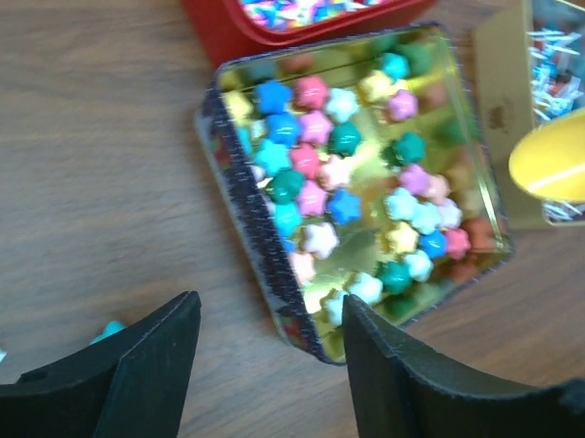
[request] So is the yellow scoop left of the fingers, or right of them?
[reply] right
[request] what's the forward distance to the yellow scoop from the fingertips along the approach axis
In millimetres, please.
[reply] 123 millimeters
